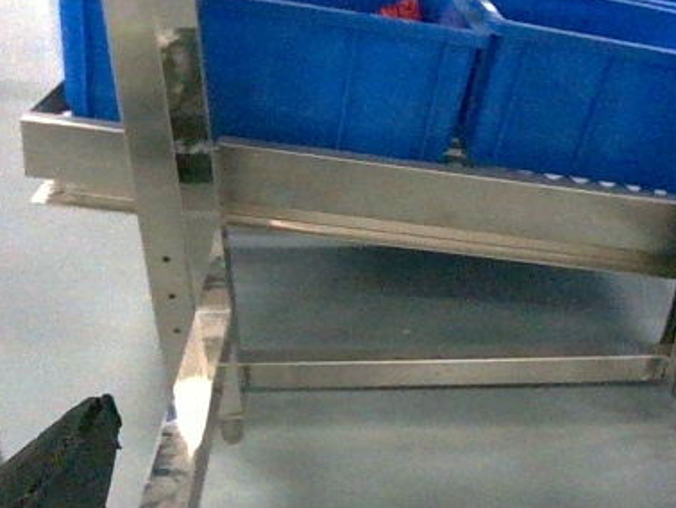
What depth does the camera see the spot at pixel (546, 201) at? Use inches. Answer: ~33.6 inches
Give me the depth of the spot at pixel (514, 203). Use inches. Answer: ~33.7 inches
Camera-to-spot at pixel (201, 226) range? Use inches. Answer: ~28.3 inches
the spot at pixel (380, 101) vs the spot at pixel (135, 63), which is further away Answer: the spot at pixel (380, 101)
